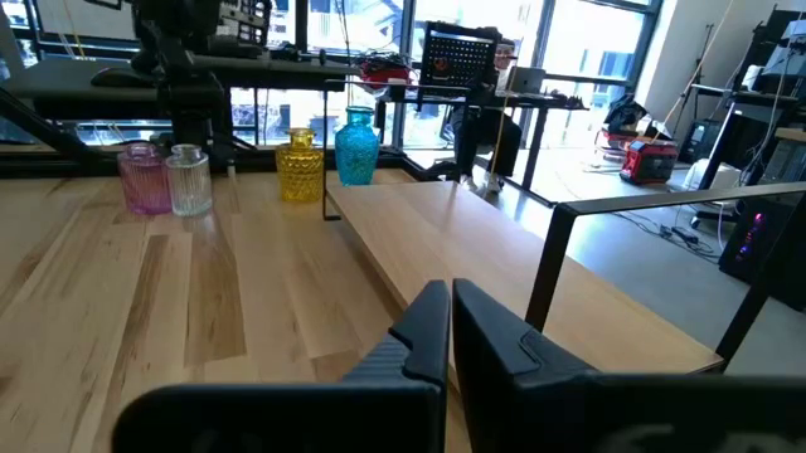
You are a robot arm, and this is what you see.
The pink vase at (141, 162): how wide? 53 millimeters
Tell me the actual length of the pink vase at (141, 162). 87 millimeters
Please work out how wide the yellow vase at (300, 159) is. 65 millimeters
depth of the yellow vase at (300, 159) 588 millimeters
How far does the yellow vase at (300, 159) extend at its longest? 112 millimeters
